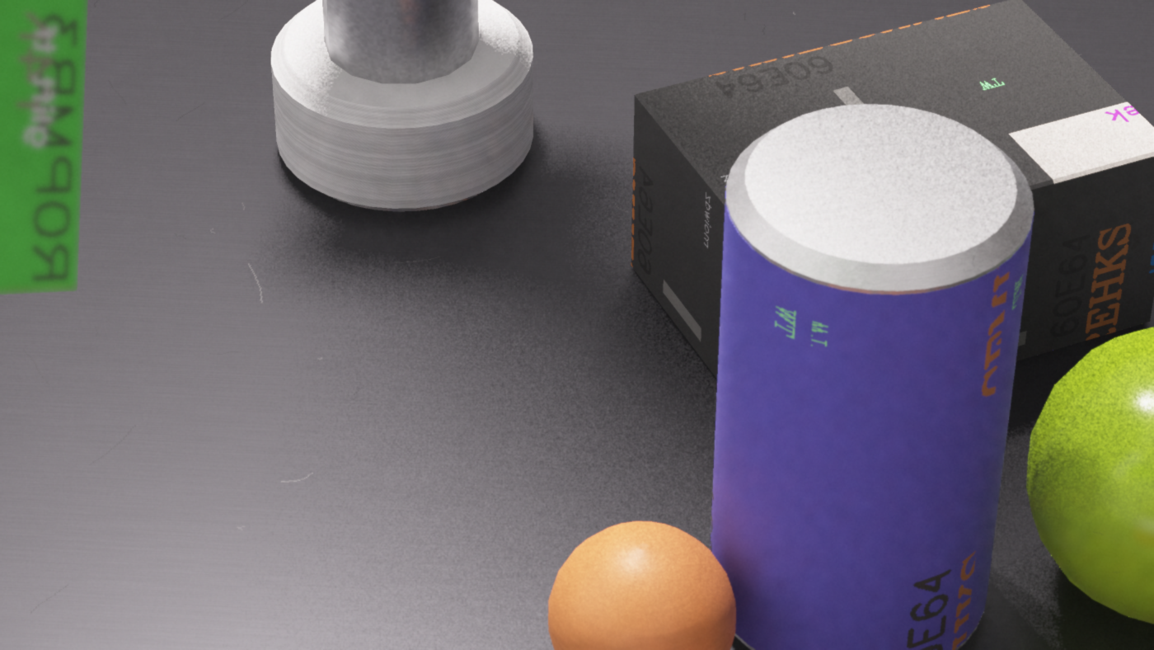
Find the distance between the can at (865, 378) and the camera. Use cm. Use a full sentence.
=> The can at (865, 378) lies at roughly 64.1cm from the camera.
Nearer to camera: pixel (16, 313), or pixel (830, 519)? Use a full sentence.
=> In this photo, of pixel (16, 313) and pixel (830, 519), the one closer to the camera is pixel (830, 519).
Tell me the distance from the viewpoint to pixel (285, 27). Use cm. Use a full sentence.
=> From the lens, pixel (285, 27) is about 85.8cm away.
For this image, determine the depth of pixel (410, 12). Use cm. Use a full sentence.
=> Pixel (410, 12) has a depth from the camera of 81.8cm.
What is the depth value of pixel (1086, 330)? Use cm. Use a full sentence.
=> The estimated depth of pixel (1086, 330) from the camera is 79.8cm.
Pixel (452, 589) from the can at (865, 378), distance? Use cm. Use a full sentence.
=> Pixel (452, 589) and the can at (865, 378) are 13.5cm apart.
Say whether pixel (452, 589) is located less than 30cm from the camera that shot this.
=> no
